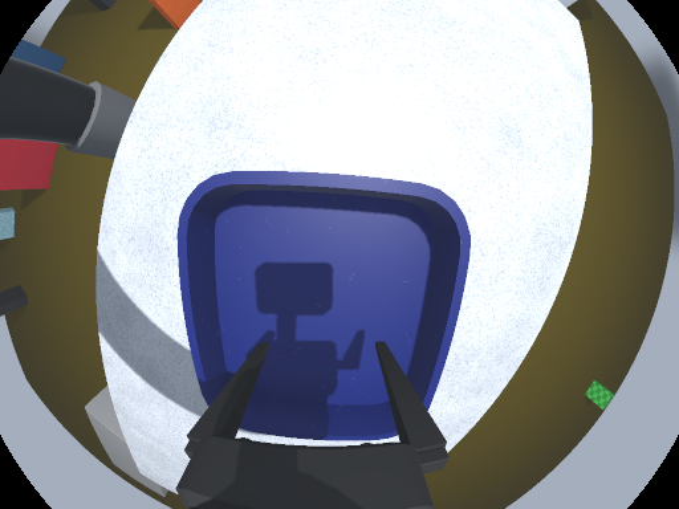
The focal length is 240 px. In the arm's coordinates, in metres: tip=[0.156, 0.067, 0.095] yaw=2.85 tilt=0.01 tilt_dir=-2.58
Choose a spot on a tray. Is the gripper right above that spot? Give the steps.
Tray: at (320, 293)
Where the gripper would land: (323, 316)
Offset right in the image ~ -0.003 m
Offset up in the image ~ 0.019 m
Image right, in the arm's axes = (cos(yaw), sin(yaw)) = (cos(2.85), sin(2.85)) = (-0.958, 0.287)
Image up, in the arm's axes = (-sin(yaw), cos(yaw)) = (-0.287, -0.958)
Move = offset right * image right + offset up * image up = -0.003 * (-0.958, 0.287) + 0.019 * (-0.287, -0.958) = (-0.003, -0.019) m
Goal = tip + move = (0.156, 0.067) + (-0.003, -0.019) = (0.153, 0.048) m
Length of the move = sqrt((-0.003)**2 + (-0.019)**2) = 0.019 m
Lined up (within 0.02 m)? 0.019 < 0.02, so yes
